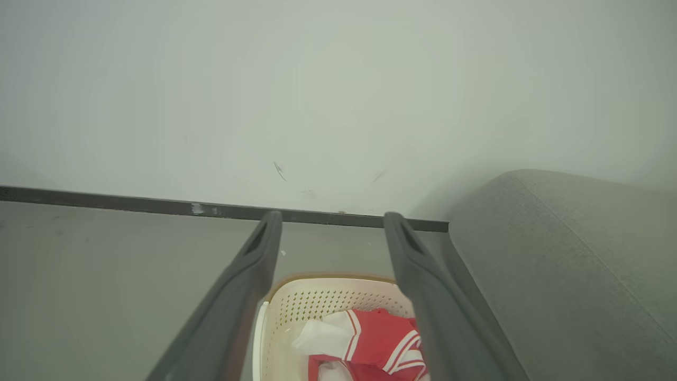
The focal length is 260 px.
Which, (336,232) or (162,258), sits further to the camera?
(336,232)

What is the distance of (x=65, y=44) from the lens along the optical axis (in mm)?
414

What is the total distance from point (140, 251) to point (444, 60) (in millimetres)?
763

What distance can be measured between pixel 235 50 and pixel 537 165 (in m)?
0.829

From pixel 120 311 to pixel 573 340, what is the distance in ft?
2.535

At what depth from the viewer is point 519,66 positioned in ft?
1.760

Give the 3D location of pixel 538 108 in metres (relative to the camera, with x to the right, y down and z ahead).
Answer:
(0.481, -0.181, 0.607)

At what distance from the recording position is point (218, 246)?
620 millimetres

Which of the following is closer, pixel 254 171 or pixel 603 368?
pixel 603 368

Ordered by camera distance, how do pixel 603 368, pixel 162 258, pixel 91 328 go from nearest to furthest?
pixel 603 368
pixel 91 328
pixel 162 258

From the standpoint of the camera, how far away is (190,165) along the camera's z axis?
1.967 ft

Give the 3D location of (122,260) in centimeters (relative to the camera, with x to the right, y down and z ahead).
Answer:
(-45.7, 16.1, 53.1)

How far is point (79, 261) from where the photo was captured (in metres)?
0.502

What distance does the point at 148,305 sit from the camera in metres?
0.480

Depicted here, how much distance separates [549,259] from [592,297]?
0.080 m

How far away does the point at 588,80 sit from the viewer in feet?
1.867

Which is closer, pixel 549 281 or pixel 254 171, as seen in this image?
pixel 549 281

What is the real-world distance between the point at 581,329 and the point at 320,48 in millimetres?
634

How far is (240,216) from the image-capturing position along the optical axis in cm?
70.2

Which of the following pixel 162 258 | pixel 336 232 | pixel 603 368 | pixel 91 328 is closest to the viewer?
pixel 603 368

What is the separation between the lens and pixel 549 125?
2.111 feet

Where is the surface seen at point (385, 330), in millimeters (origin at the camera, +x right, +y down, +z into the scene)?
(77, 238, 417)

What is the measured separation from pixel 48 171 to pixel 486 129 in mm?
1040
